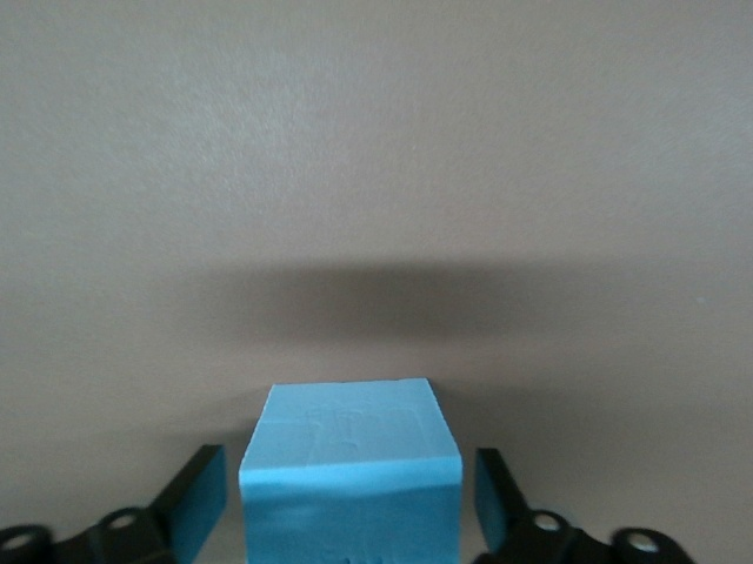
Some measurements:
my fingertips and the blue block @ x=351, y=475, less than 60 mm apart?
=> yes
